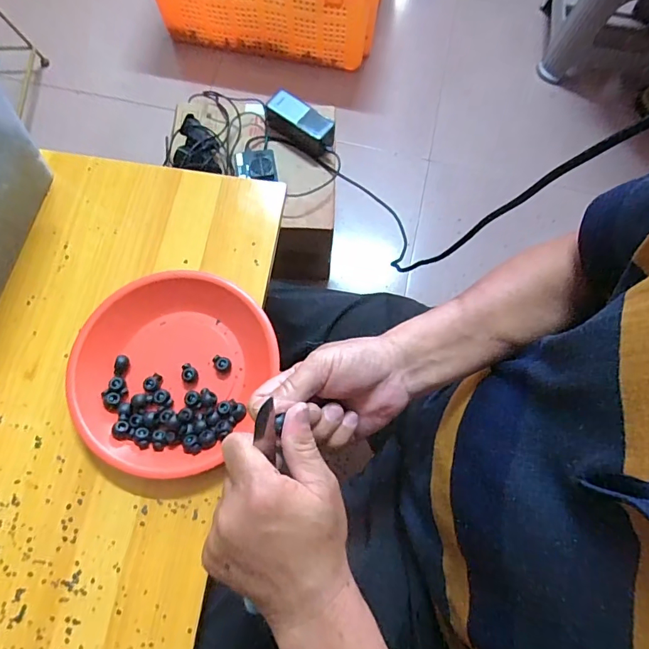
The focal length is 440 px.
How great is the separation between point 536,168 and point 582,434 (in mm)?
1160

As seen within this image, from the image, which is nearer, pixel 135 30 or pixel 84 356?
pixel 84 356

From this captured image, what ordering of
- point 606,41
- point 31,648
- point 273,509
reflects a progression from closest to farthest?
1. point 273,509
2. point 31,648
3. point 606,41

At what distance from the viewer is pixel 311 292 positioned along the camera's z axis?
62.5 cm

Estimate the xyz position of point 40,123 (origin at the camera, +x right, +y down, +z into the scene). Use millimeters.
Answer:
(-771, -546, 1196)

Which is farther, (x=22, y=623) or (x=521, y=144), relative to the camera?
(x=521, y=144)

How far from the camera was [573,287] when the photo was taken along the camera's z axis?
0.378 metres

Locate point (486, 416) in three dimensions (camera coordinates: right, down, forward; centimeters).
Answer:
(13.1, 7.4, 35.6)

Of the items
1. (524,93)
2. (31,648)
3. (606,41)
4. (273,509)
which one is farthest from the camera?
(524,93)

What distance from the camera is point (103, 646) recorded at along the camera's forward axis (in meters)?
0.375

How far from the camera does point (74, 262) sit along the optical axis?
47.5 centimetres

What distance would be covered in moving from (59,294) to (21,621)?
30.1 centimetres

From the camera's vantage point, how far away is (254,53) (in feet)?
3.831

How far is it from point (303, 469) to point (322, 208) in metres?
0.579

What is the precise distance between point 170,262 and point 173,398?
149mm

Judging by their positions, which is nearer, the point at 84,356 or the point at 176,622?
the point at 176,622

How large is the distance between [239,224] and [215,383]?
0.582 feet

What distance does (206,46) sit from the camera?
1.193 meters

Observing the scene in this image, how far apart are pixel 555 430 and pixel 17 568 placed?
0.458m

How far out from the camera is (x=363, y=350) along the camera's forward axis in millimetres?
327

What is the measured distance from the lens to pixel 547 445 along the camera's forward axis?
0.913 ft

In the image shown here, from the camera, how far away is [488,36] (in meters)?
1.296

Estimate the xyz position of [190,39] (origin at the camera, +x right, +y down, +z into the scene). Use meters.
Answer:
(-0.358, -0.761, 1.177)
